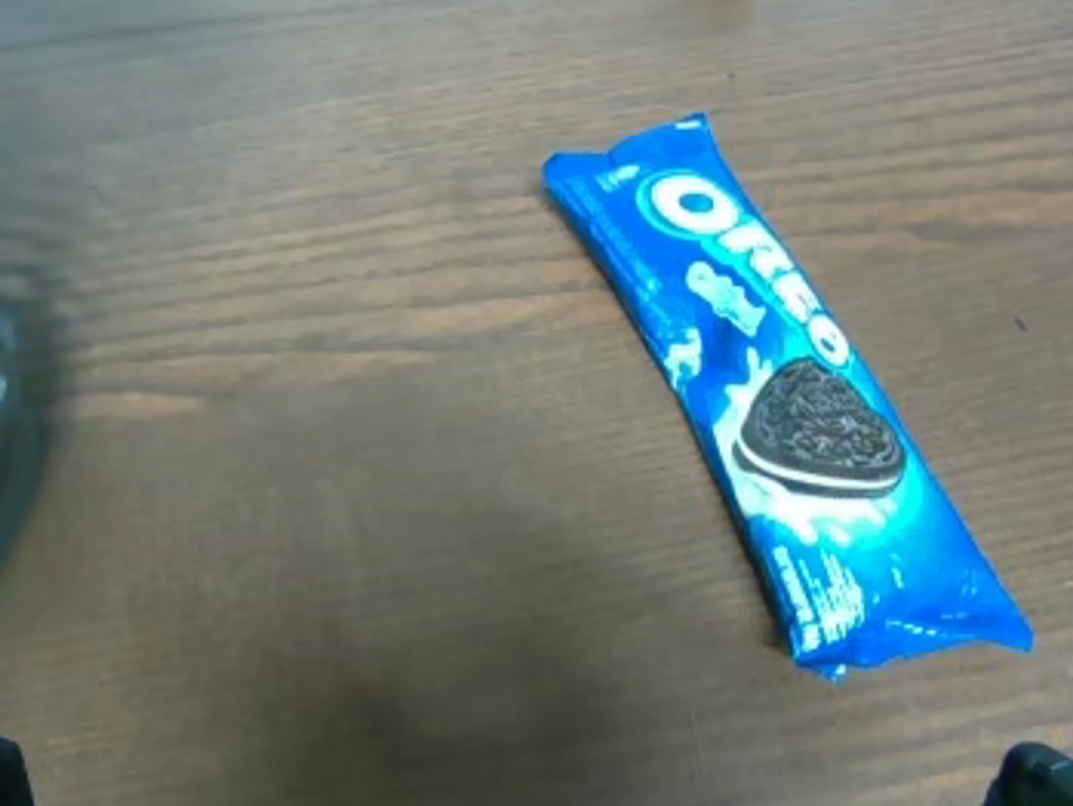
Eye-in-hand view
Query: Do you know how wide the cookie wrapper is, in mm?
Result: Looks like 48mm.
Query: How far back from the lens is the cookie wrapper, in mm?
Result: The depth is 241mm.
